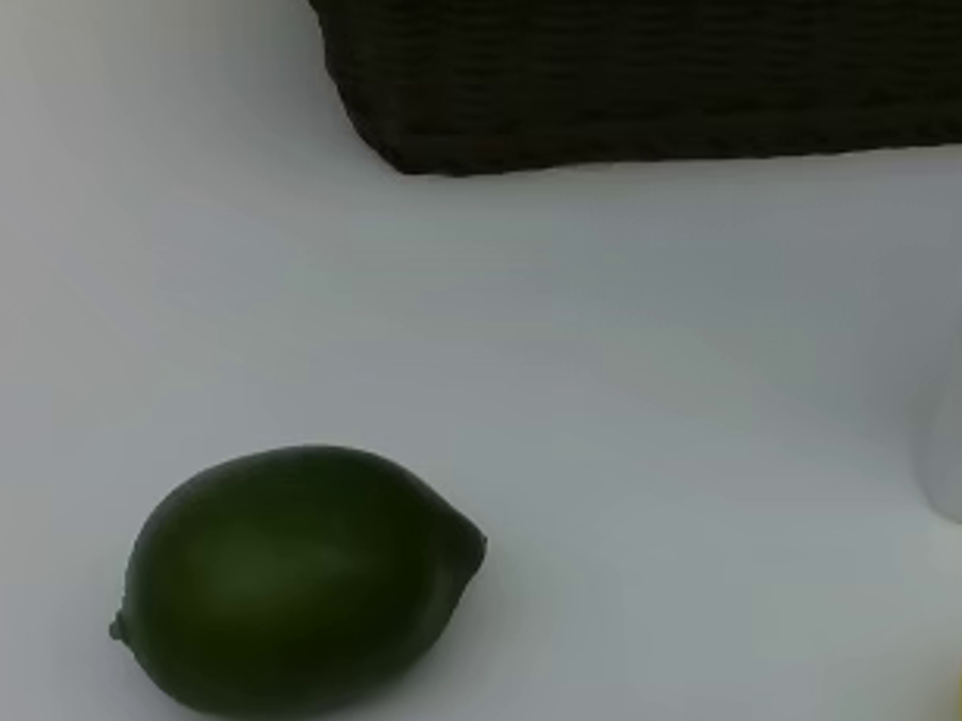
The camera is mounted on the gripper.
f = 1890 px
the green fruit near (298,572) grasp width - 7 cm
